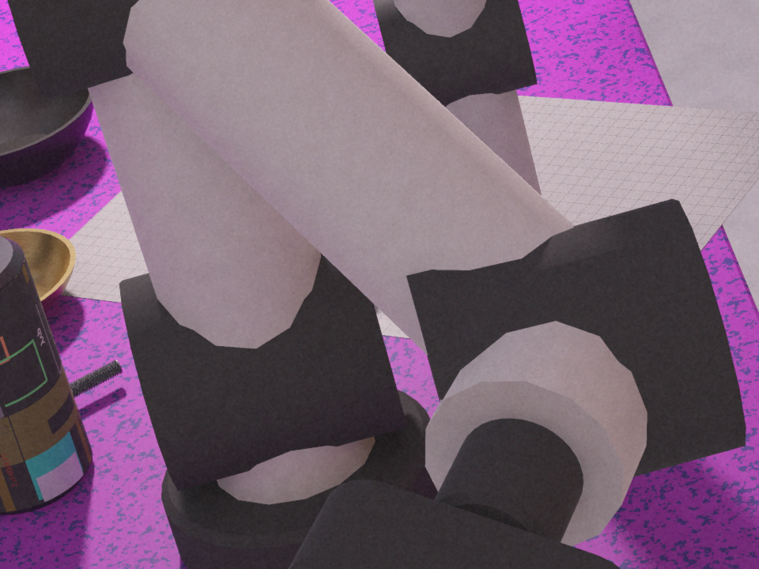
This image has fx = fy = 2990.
- camera-nearest of pixel (x=4, y=15) and pixel (x=384, y=326): Pixel (x=384, y=326)
- sensor-to-pixel (x=458, y=521) distance: 1.0 meters
- depth to pixel (x=560, y=126): 1.6 meters
- pixel (x=138, y=5) camera distance: 1.2 meters
- true distance pixel (x=4, y=15) to pixel (x=458, y=521): 1.0 meters
- pixel (x=243, y=285) depth estimate: 1.2 meters
- pixel (x=15, y=119) depth: 1.8 meters
